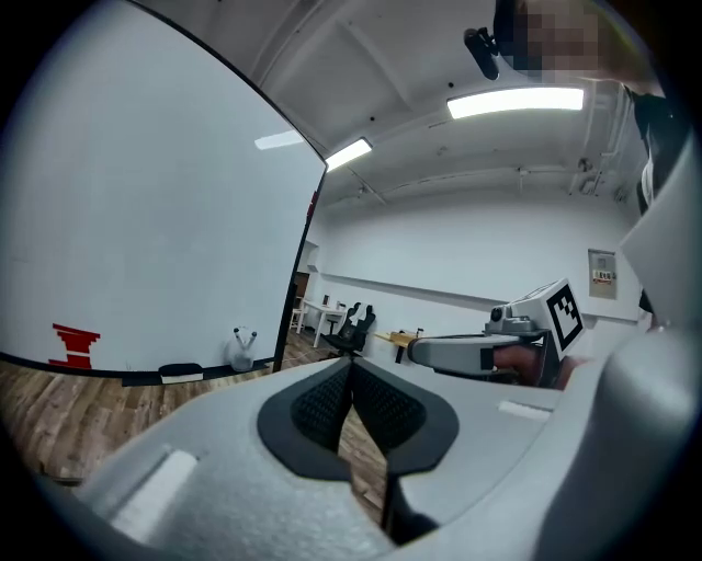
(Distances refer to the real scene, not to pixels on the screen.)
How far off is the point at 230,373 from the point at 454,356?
0.60 meters

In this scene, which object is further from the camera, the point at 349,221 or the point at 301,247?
the point at 349,221

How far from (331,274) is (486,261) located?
10.090 feet

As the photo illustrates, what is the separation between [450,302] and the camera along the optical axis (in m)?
2.19

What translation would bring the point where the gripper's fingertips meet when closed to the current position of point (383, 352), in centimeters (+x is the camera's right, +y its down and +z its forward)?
(56.2, 121.9, 256.8)

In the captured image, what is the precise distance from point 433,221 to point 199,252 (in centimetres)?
296.5

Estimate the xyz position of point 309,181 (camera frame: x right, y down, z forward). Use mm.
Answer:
(-173, -420, 645)

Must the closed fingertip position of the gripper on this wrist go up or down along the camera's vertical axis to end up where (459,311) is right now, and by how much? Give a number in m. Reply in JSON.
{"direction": "down", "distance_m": 0.419}

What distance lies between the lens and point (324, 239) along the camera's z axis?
14.365 ft

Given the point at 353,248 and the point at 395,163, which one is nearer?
the point at 395,163

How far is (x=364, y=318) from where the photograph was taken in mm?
3001

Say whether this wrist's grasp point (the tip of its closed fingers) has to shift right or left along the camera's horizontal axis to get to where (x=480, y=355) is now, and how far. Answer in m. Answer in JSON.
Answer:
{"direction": "right", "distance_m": 0.104}

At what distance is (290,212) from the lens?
1.951 feet

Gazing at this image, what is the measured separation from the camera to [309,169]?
0.63m

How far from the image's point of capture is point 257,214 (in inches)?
18.87

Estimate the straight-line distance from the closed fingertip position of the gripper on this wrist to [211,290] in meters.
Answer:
0.49

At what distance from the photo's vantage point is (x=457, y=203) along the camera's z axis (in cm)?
229.4

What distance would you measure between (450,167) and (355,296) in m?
2.85

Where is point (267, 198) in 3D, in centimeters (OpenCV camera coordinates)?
(-28.1, -27.1, 49.7)

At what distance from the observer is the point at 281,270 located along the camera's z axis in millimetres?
610

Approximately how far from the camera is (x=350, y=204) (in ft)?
12.11

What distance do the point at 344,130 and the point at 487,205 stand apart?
2439 mm

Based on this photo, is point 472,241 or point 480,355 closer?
point 480,355

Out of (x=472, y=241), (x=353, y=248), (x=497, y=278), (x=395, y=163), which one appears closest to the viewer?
(x=497, y=278)

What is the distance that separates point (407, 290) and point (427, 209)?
147.7 cm

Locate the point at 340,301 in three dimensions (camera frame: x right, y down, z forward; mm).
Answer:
(-212, 521, 3632)

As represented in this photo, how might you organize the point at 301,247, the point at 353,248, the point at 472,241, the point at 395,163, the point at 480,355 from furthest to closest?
the point at 353,248 → the point at 395,163 → the point at 472,241 → the point at 301,247 → the point at 480,355
